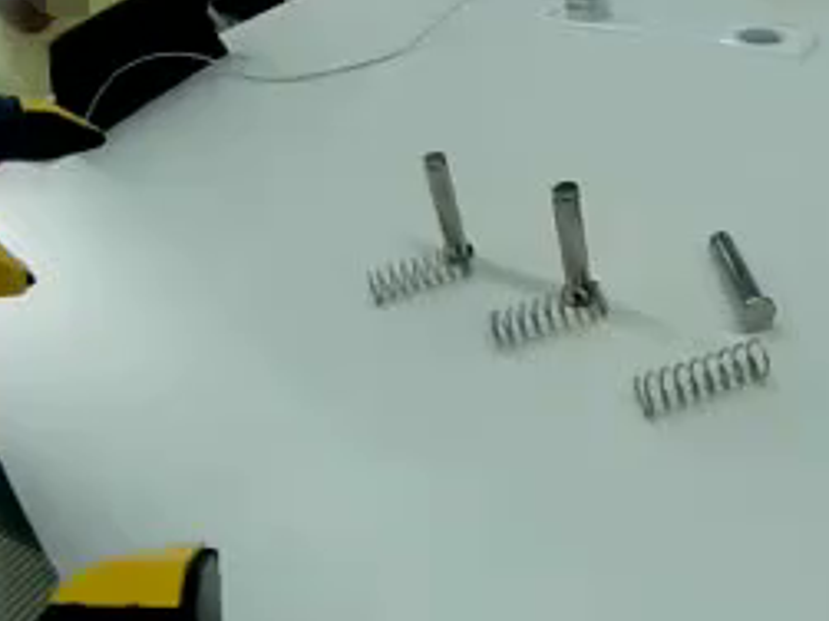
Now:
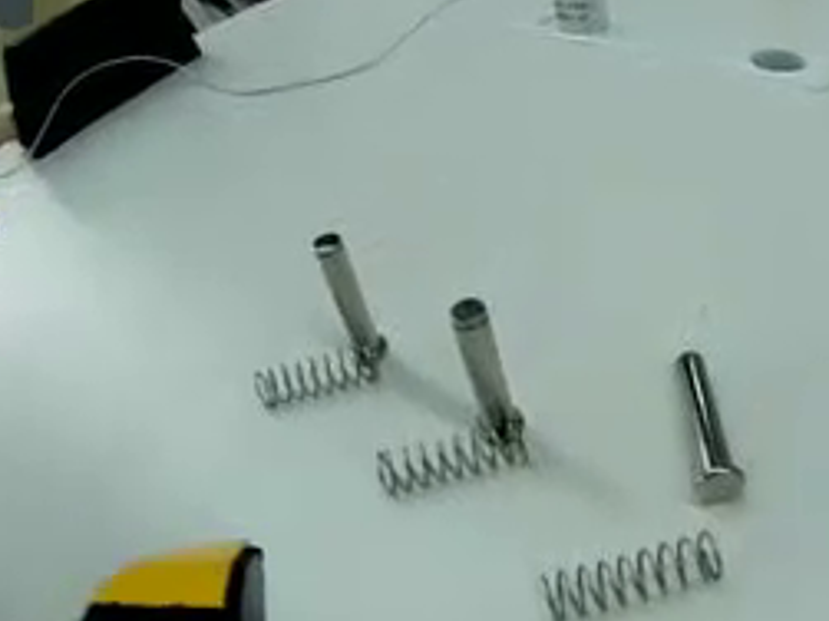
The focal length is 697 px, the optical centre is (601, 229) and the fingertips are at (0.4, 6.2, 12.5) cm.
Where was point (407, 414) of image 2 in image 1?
[500, 292]
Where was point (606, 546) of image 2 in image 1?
[680, 355]
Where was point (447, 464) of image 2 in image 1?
[542, 320]
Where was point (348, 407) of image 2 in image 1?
[448, 294]
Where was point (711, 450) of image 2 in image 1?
[748, 294]
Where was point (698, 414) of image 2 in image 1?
[732, 274]
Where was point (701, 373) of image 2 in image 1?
[730, 248]
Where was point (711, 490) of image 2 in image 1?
[752, 318]
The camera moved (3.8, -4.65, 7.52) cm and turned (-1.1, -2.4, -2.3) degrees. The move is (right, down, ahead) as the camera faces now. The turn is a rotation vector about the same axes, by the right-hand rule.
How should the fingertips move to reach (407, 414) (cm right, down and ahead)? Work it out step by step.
Same point in image 1: (500, 292)
Lens distortion: small
Without the rotation = (500, 292) rotated by (1.1, 2.4, 2.3) degrees = (528, 275)
Shift in y = 275 - 414 = -139 px
Pixels from centre = 275 - 229 = 46 px
Depth = (focal length · move down - pixels from centre · move ahead) / shift = (697 · (-4.65) - 46 · 7.52) / (-139) = (-3241.05 - 345.92) / (-139) = -3586.97 / (-139) = 25.8 cm
Right of the camera ≈ -7.5 cm
Down from the camera ≈ 7.2 cm
Offset = (right, down, depth) - fingertips = (-7.5, 7.2, 25.8) - (0.4, 6.2, 12.5) = (-7.9, 1.0, 13.3) cm
Would closing now pinch that exact spot? no
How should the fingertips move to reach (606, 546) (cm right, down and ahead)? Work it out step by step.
Same point in image 1: (680, 355)
Lens distortion: too large to triangulate
Depth by eye ≈ 19.9 cm
Right of the camera ≈ 0.2 cm
Down from the camera ≈ 9.8 cm
Offset = (right, down, depth) - fingertips = (0.2, 9.8, 19.9) - (0.4, 6.2, 12.5) = (-0.2, 3.6, 7.4) cm
Would closing now pinch that exact spot? no
